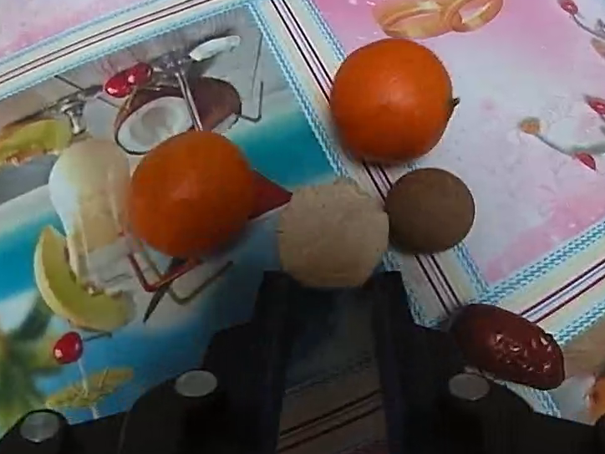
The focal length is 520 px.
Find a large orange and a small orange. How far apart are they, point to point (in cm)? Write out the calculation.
Large orange: pixel (391, 98), depth ~ 12.9 cm
Small orange: pixel (191, 192), depth ~ 11.7 cm
Offset in the image plane ~ 5.3 cm
Depth offset = 12.9 - 11.7 = 1.2 cm
Total distance = sqrt(offset in the image plane**2 + depth offset**2) = sqrt(5.3**2 + 1.2**2) = 5.4 cm
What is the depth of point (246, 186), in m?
0.127
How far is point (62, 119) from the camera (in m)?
0.156
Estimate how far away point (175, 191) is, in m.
0.117
